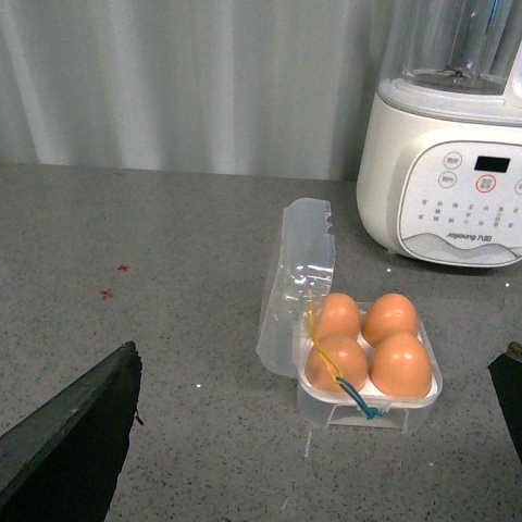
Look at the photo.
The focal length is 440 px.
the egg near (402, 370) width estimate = 39 mm
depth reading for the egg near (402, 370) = 283 mm
